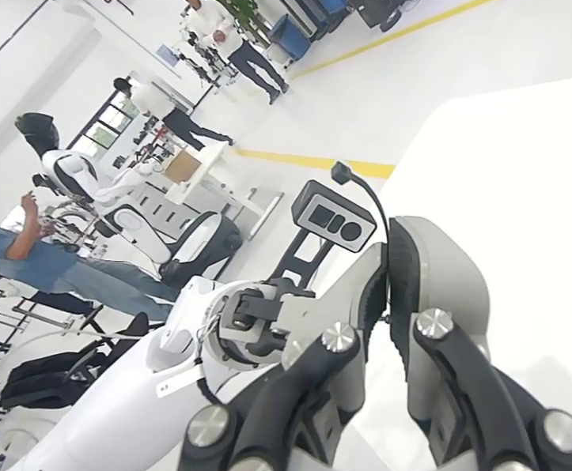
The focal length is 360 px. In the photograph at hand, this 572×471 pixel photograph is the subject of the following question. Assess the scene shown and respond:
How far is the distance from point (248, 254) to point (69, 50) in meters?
4.649

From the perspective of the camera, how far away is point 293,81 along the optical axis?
199.67 inches

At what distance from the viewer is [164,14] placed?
5.983 meters

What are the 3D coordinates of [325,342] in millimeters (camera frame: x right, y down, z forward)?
(10, 26, 86)

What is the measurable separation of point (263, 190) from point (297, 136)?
70.0cm

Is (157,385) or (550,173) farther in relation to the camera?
(550,173)

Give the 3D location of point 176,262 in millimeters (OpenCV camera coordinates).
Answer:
(-774, 214, 3048)

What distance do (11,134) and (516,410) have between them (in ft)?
21.729

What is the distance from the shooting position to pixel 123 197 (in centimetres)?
302.0

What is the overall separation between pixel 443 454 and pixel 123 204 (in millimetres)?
3162

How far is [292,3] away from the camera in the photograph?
5.044 m

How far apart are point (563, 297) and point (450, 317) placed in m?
0.337

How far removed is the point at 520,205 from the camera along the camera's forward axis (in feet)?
1.324

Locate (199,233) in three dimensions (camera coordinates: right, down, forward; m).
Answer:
(-0.631, -0.012, 3.134)

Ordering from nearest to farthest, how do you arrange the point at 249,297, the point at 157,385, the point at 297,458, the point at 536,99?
the point at 297,458 → the point at 249,297 → the point at 157,385 → the point at 536,99

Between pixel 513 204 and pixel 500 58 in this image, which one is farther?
pixel 500 58

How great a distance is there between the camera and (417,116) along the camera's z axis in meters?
2.099

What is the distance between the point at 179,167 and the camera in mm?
3102

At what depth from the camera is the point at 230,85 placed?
5.861 meters

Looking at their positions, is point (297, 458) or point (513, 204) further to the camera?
point (513, 204)

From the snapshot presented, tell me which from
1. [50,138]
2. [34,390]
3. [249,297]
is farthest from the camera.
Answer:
[50,138]

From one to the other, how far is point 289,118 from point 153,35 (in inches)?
120.26

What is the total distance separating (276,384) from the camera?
79 millimetres
